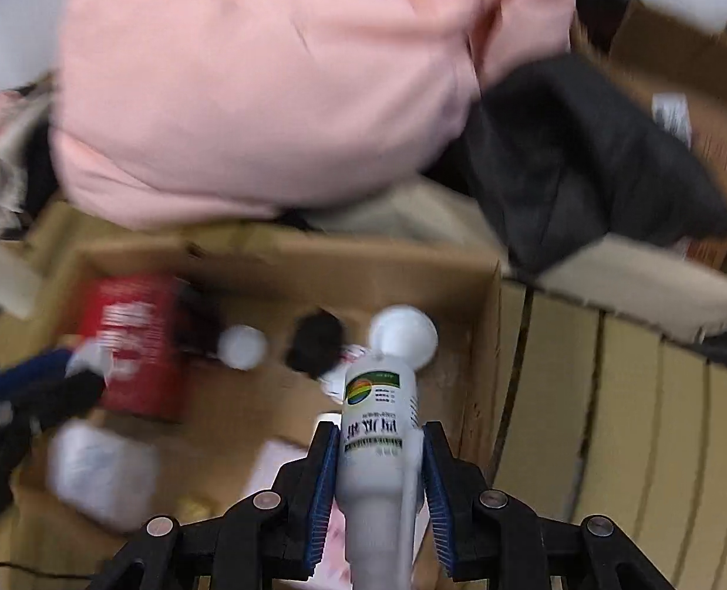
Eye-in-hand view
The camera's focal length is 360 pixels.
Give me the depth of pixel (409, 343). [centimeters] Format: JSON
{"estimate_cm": 21}
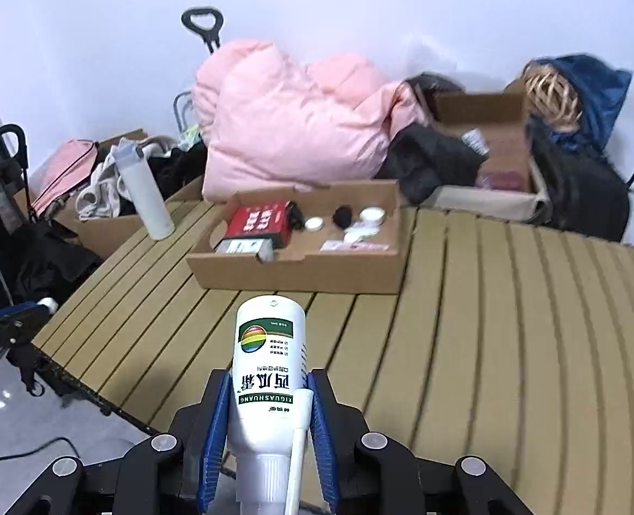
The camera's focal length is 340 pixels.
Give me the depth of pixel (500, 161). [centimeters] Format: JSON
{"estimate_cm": 66}
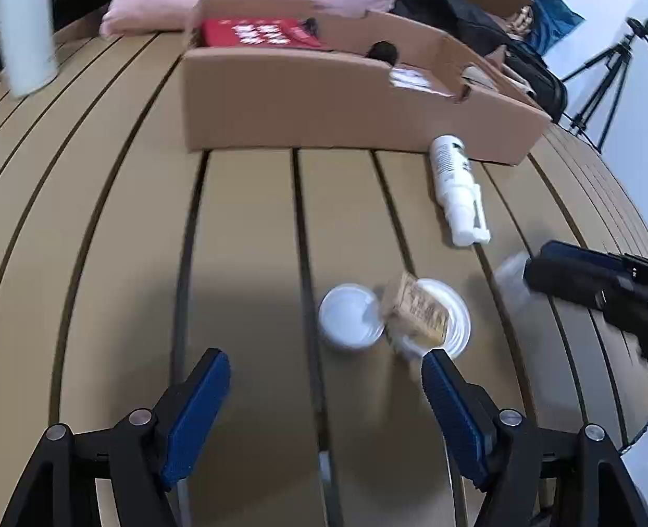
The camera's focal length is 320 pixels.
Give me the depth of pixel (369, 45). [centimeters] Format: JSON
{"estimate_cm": 33}
